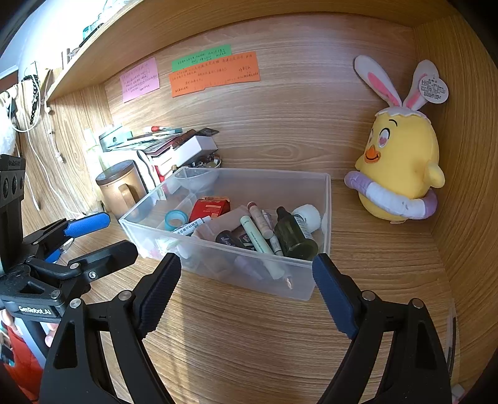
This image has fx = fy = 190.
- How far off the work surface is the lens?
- 197 millimetres.
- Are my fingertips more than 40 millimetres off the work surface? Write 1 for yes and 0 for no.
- 1.
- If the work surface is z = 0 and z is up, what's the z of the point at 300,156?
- 51 millimetres.
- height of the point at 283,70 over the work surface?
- 226 millimetres.
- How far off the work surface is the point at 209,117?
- 147 millimetres.
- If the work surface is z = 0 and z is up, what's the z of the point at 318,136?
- 93 millimetres.
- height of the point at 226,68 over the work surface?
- 246 millimetres.
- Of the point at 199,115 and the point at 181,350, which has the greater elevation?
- The point at 199,115.
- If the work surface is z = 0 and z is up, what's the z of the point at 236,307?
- 0 millimetres.
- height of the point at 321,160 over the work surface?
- 44 millimetres.
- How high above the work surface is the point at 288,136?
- 92 millimetres.
